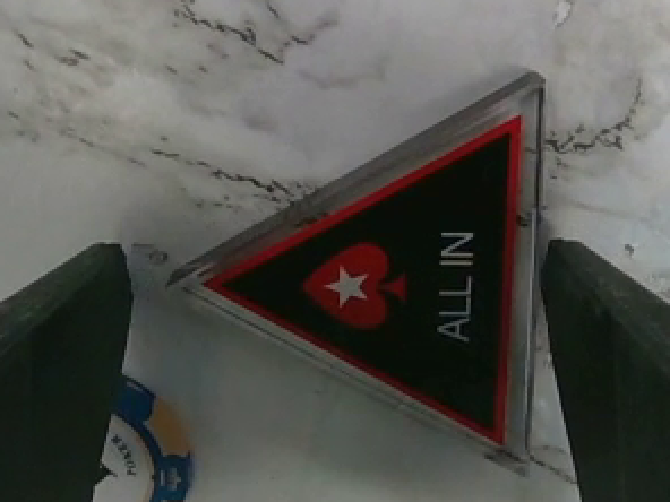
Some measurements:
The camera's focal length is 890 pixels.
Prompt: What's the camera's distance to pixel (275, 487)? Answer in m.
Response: 0.171

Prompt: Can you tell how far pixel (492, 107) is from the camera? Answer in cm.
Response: 14.2

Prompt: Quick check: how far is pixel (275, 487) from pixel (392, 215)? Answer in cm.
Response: 5.9

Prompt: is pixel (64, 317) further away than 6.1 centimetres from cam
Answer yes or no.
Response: Yes.

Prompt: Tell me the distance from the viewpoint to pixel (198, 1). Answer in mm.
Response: 140

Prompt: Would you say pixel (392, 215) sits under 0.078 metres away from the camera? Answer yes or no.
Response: No.

